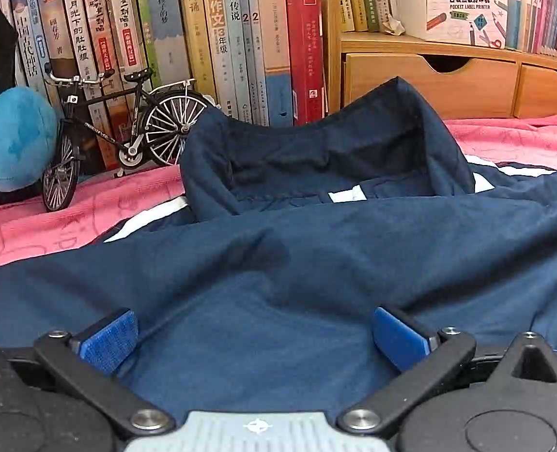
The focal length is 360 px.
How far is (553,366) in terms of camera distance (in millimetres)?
66

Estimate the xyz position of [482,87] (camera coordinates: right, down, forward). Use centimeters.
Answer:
(21.8, -14.5, 31.9)

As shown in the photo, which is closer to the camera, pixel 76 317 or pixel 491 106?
pixel 76 317

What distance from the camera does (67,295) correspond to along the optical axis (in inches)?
5.68

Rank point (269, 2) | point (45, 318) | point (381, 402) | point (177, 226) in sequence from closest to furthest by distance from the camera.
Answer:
point (381, 402)
point (45, 318)
point (177, 226)
point (269, 2)

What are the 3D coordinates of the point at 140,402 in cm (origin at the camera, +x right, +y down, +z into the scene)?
(-2.8, 3.6, 6.4)

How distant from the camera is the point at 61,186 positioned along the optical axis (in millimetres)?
230

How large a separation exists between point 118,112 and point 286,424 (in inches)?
10.66

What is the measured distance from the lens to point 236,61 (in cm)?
28.6

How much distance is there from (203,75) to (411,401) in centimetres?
29.3

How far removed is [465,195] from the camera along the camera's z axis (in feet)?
0.581

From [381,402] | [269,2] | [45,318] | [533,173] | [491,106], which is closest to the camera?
[381,402]

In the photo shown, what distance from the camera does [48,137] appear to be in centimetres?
21.3

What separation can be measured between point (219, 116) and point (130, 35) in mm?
125

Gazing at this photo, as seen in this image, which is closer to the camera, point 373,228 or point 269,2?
point 373,228

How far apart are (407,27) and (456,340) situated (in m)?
0.328

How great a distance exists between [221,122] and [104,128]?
4.74 inches

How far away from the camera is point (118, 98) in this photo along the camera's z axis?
0.839 ft

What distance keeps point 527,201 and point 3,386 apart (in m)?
0.235

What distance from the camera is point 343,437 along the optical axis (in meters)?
0.055

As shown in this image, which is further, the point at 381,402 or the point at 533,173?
the point at 533,173

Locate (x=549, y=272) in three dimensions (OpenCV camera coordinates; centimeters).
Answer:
(13.7, 2.3, 14.4)

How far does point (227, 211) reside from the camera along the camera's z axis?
6.99 inches
